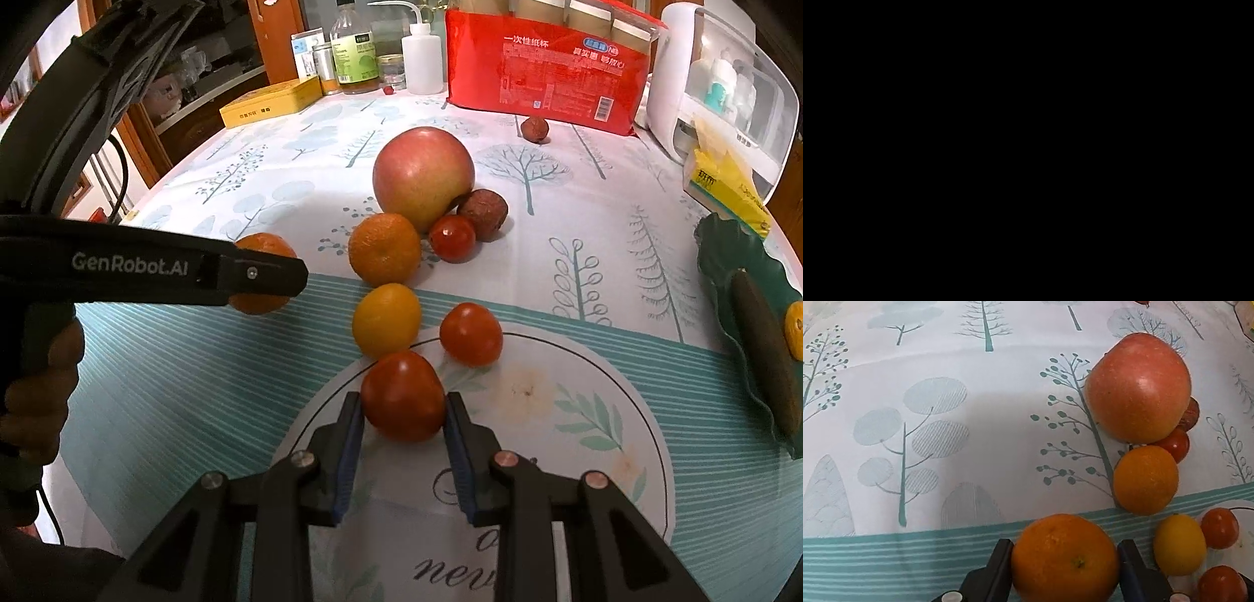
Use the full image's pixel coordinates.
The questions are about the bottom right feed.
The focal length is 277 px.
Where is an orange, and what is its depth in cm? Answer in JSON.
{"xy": [1065, 566], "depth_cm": 9.7}
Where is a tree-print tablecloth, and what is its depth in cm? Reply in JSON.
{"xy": [938, 361], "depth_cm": 18.0}
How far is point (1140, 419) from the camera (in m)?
0.148
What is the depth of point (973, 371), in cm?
18.3
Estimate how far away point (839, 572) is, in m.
0.113
